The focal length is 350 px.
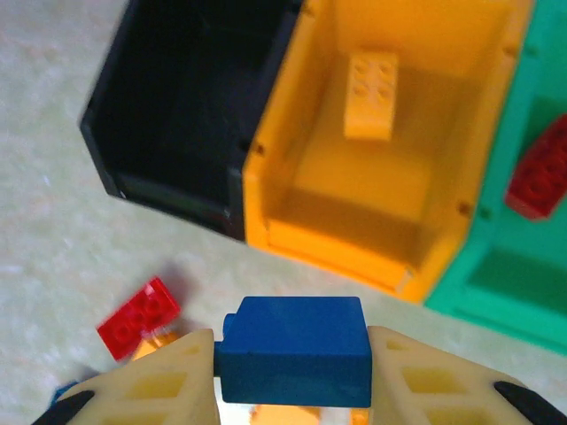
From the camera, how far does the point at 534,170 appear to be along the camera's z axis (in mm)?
219

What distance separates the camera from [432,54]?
23.9 centimetres

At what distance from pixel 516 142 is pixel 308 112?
0.130m

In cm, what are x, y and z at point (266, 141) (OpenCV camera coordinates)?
(-1.1, -4.1, 19.7)

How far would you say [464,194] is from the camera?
0.174 metres

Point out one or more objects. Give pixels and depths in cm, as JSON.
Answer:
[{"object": "small blue plastic brick", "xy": [292, 341], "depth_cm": 8.5}, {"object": "orange plastic bin", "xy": [328, 239], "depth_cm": 21.7}, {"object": "empty black plastic bin", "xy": [190, 97], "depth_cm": 29.7}]

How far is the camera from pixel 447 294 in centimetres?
19.9

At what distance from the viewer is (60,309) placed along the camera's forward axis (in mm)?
298

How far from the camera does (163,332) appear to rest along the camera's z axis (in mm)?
269

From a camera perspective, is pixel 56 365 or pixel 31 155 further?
pixel 31 155

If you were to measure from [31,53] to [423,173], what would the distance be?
388 mm

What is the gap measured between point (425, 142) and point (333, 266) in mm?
117

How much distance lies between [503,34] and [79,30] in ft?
1.186

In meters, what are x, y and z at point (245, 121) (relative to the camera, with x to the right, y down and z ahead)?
(-0.023, -0.053, 0.201)

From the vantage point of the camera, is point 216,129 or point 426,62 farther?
point 216,129

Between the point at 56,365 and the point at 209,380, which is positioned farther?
the point at 56,365

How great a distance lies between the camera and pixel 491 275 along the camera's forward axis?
235 mm

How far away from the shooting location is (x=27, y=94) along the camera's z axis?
335 mm
